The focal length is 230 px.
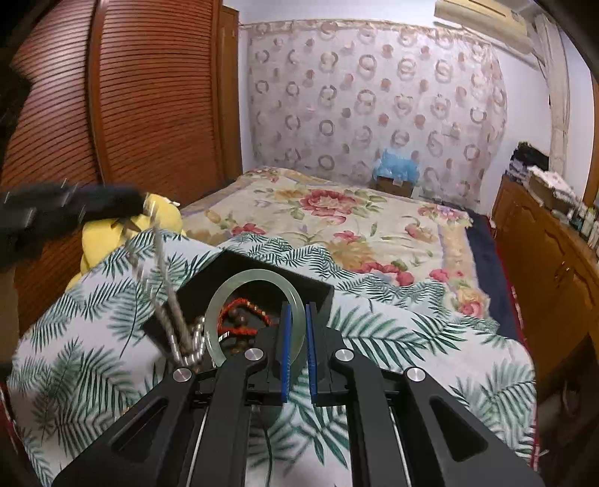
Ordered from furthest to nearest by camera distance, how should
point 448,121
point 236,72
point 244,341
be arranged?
1. point 236,72
2. point 448,121
3. point 244,341

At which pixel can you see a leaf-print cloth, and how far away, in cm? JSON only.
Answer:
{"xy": [393, 337], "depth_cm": 21.3}

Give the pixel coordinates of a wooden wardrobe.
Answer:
[112,94]

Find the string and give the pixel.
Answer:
[178,315]

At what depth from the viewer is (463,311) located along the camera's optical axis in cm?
54.5

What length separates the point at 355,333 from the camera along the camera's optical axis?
22.2 centimetres

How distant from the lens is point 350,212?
1.03 m

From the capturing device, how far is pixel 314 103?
5.470ft

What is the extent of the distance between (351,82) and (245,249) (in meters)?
1.65

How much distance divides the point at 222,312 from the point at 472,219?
1.32 m

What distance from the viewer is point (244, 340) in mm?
199

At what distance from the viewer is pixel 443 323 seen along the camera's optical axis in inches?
8.60

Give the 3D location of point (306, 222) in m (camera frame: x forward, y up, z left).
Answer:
(0.958, 0.127, -0.035)

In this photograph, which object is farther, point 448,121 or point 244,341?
point 448,121

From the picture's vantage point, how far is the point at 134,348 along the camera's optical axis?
0.635 feet

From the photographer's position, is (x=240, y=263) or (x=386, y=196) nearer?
(x=240, y=263)

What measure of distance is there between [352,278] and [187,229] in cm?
60.9

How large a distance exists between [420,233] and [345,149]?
48.28 inches

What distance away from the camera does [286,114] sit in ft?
5.93

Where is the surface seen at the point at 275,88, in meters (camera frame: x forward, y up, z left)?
(1.684, 1.477, 0.206)

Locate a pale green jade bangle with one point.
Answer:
(255, 277)
